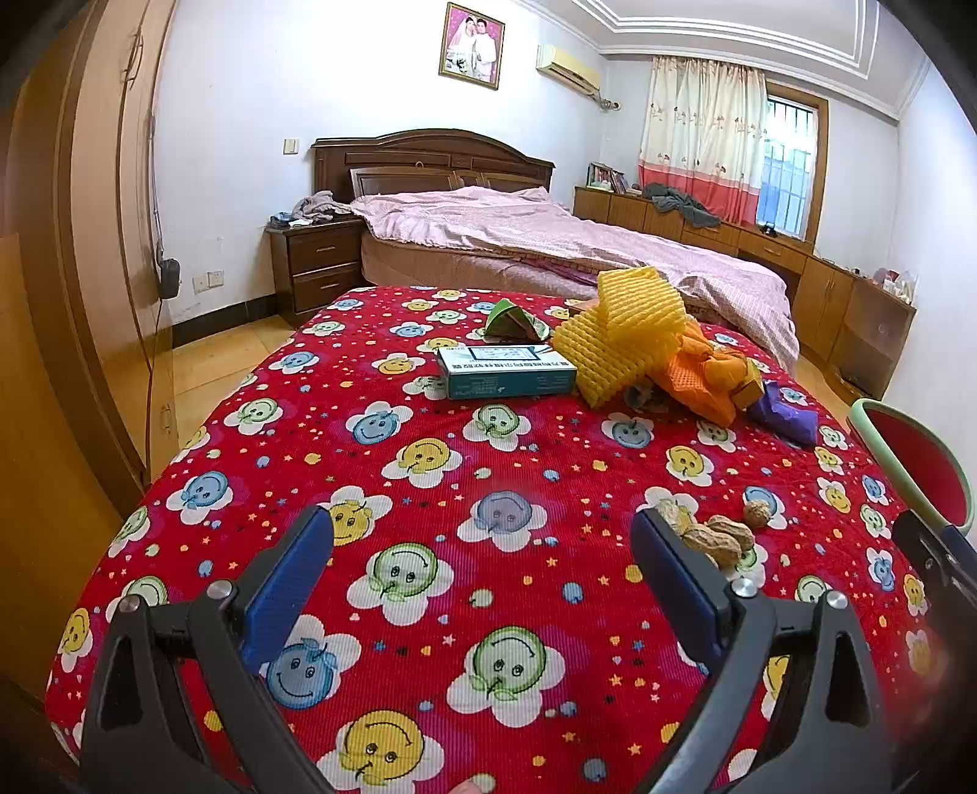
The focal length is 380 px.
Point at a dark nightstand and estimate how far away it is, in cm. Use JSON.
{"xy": [318, 262], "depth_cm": 159.9}
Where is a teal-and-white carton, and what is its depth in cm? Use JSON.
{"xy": [507, 369], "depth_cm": 24.1}
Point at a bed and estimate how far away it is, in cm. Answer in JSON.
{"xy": [550, 244], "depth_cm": 117.7}
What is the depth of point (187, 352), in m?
1.44
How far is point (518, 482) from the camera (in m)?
0.19
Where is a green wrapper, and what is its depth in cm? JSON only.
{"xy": [510, 320], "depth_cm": 33.7}
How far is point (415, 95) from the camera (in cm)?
175.7
